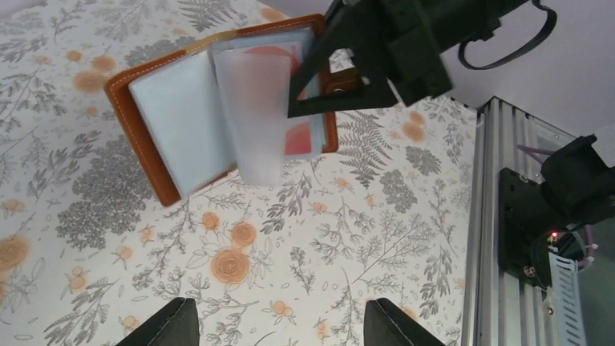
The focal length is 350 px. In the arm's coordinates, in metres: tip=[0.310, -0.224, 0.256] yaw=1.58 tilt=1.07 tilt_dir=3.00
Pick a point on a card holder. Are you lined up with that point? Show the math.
Card holder: pixel (151, 129)
Going straight down, the gripper lands: below the image
Gap right in the image: about -0.065 m
Gap up in the image: about 0.134 m
Image right, in the arm's axes = (cos(yaw), sin(yaw)) = (cos(1.58), sin(1.58)) = (-0.009, 1.000)
Image up, in the arm's axes = (-sin(yaw), cos(yaw)) = (-1.000, -0.009)
Move = gap right * image right + gap up * image up = -0.065 * (-0.009, 1.000) + 0.134 * (-1.000, -0.009) = (-0.133, -0.066) m
New position = tip + move = (0.310, -0.224) + (-0.133, -0.066) = (0.177, -0.290) m
Length of the move = sqrt((-0.133)^2 + (-0.066)^2) = 0.148 m
Lined up (within 0.02 m)? 0.148 >= 0.02, so no
